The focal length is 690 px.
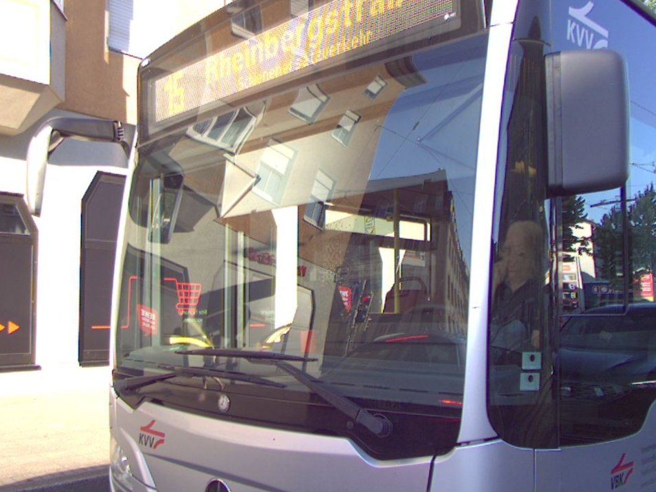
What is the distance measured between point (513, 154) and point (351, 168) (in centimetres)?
82

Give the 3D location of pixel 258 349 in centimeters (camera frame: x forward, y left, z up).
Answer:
(289, 30, -42)

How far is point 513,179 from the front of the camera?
2457 mm

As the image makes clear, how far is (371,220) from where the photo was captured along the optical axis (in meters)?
3.67

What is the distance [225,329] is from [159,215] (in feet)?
3.04

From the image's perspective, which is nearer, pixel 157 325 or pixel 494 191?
pixel 494 191

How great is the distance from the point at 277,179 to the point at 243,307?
1554 millimetres

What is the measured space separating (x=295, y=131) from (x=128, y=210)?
1201 mm

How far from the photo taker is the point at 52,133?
12.0 ft

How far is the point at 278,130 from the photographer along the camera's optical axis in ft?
10.6

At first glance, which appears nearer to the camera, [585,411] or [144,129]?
[144,129]

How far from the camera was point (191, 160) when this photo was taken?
385cm

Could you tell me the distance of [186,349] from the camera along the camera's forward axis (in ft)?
11.4

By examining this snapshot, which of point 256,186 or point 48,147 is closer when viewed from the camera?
point 256,186

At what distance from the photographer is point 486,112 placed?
7.96 feet

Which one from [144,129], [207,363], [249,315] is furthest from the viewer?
[249,315]

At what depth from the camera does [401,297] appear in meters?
5.73

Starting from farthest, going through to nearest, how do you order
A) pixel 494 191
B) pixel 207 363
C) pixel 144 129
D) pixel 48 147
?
pixel 144 129
pixel 48 147
pixel 207 363
pixel 494 191

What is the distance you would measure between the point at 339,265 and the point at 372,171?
924 millimetres

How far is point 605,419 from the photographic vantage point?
22.8 ft

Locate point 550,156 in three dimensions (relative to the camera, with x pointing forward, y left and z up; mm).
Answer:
(2489, -731, 284)

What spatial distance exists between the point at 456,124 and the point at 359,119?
51 cm

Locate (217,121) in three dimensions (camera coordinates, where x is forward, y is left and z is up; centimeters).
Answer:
(341, 55, 59)
